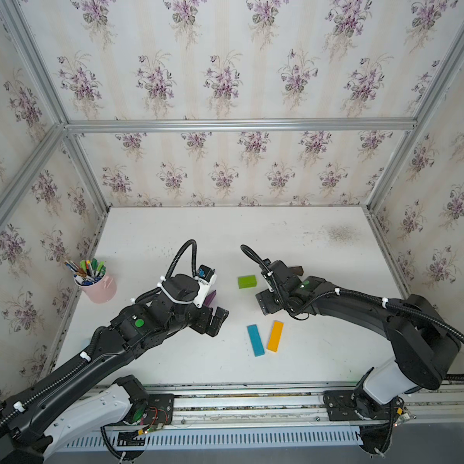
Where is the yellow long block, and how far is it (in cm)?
(275, 337), 87.5 cm
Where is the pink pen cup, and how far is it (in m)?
(103, 290), 0.881 m
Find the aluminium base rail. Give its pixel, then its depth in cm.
(270, 417), 73.7 cm
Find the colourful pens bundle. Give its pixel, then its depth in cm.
(90, 272), 90.1 cm
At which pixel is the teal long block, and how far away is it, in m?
(253, 331), 0.873 m
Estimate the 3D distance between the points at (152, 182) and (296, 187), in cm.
60.4
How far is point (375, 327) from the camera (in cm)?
50.9
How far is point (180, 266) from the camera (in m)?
0.554
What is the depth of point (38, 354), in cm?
83.5
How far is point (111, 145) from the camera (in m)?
1.030
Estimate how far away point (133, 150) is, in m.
1.056
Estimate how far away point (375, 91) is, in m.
0.915
